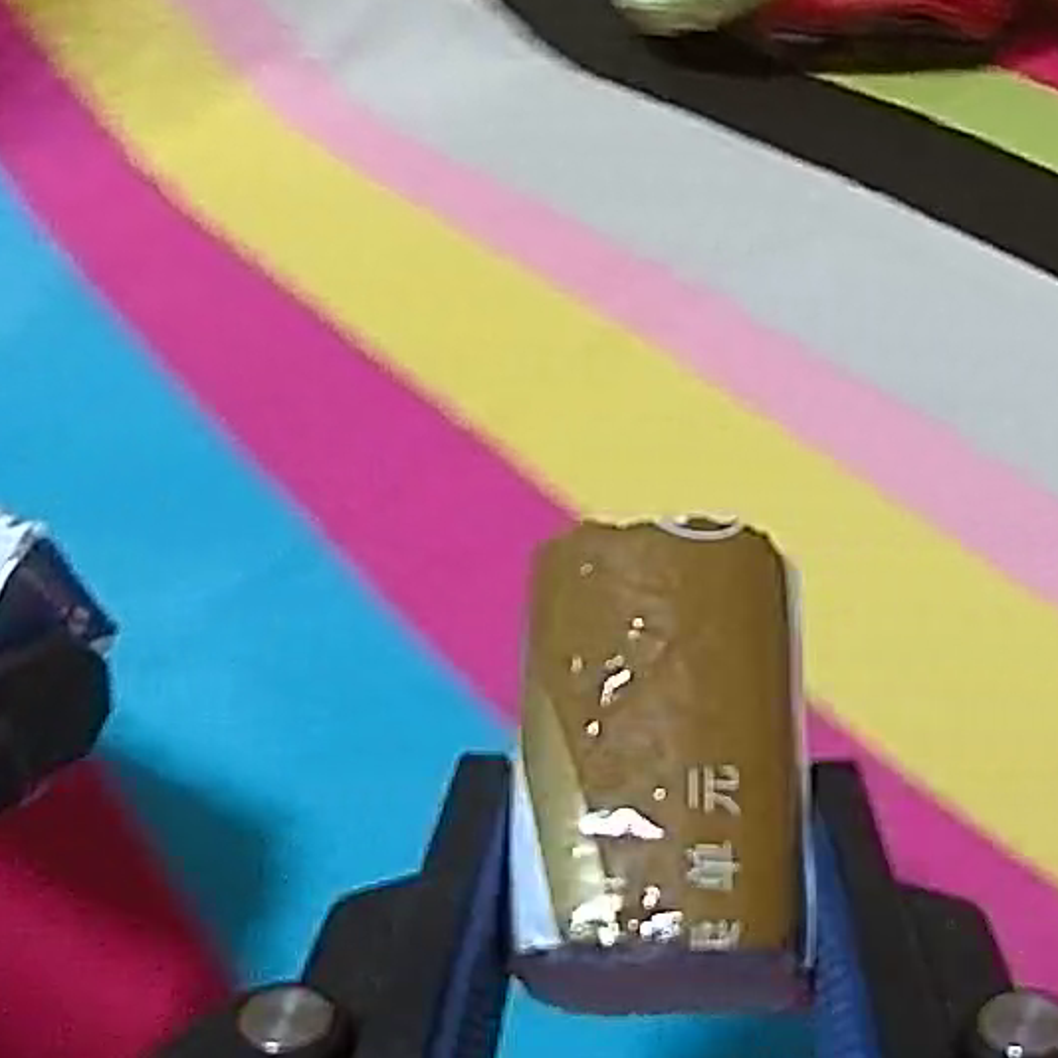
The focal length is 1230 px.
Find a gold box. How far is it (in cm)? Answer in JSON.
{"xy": [660, 757], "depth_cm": 10.8}
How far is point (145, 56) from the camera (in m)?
0.377
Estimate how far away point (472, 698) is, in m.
0.215
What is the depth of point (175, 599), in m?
0.238
